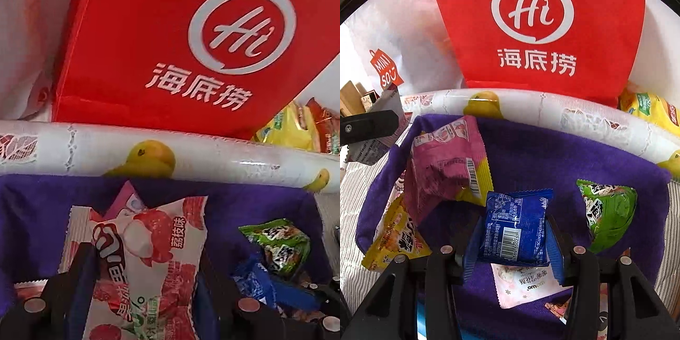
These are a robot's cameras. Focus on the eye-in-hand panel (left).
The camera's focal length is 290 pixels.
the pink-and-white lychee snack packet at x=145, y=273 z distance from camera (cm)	10.0
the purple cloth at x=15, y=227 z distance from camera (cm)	16.7
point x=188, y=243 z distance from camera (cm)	9.8
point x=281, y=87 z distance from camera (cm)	25.2
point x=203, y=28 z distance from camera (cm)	18.1
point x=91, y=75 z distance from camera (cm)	20.1
